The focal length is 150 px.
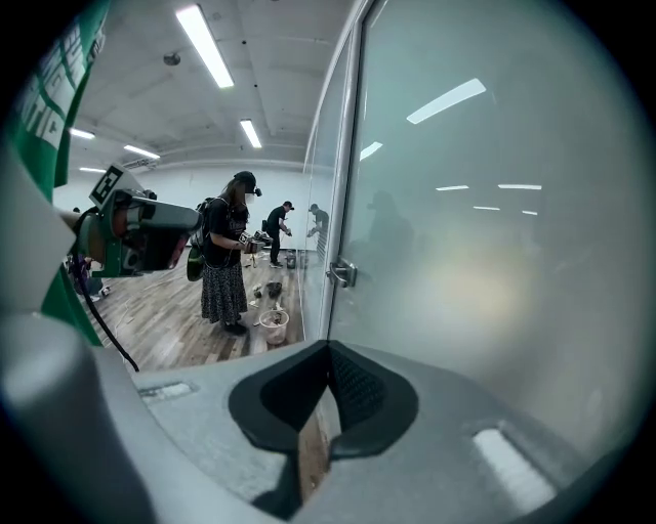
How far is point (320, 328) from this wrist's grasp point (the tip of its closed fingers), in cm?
66.3

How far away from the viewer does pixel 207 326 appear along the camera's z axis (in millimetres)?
1280

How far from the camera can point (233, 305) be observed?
1.308m

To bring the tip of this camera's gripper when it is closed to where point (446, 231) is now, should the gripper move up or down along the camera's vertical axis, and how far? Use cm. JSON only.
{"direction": "up", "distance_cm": 9.3}

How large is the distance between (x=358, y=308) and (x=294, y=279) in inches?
91.28

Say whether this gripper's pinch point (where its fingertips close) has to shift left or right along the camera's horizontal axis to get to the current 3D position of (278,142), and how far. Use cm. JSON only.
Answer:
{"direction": "left", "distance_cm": 136.1}

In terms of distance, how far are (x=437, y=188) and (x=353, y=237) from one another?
0.309 meters

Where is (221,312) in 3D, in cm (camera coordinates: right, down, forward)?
(-103.8, 47.5, 125.9)

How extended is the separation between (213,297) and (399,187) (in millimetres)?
1615

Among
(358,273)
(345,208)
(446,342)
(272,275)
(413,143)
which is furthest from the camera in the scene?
(272,275)

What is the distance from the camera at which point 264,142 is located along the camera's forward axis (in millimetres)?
3180

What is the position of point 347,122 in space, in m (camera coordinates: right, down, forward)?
(0.061, -0.512, 0.448)

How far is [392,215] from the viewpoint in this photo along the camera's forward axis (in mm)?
292

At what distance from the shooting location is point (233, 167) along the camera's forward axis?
320.4 centimetres

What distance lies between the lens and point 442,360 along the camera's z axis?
0.508 feet

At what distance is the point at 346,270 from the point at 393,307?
21.3cm

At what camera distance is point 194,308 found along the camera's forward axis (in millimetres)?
1482

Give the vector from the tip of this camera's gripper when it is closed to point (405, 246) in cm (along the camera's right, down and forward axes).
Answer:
(13.6, -8.2, 14.7)

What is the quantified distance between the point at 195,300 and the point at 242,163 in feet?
11.380

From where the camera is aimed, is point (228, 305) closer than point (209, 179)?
Yes

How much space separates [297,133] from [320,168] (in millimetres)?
3402

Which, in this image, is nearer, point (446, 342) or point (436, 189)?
point (446, 342)

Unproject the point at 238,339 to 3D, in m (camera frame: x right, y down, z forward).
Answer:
(-0.866, 0.714, 1.234)

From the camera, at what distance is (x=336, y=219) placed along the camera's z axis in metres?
0.555

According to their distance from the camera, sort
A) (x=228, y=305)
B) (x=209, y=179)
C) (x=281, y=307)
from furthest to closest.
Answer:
(x=209, y=179)
(x=281, y=307)
(x=228, y=305)

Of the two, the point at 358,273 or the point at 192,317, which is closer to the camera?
the point at 358,273

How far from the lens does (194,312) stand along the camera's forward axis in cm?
142.0
